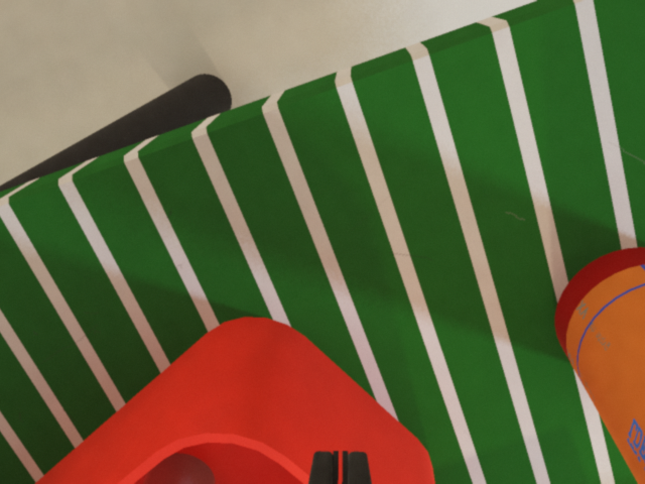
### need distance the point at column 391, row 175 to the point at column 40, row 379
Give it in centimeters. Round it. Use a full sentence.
The distance of the point at column 391, row 175 from the point at column 40, row 379 is about 18 cm.

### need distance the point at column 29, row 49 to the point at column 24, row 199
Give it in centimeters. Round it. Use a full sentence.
The distance of the point at column 29, row 49 from the point at column 24, row 199 is about 100 cm.

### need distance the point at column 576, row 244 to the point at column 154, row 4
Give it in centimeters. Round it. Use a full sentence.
The distance of the point at column 576, row 244 from the point at column 154, row 4 is about 100 cm.

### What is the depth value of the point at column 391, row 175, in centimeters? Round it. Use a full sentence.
In camera coordinates, the point at column 391, row 175 has a depth of 23 cm.

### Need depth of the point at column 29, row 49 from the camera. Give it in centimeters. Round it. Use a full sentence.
The point at column 29, row 49 lies at roughly 110 cm from the camera.

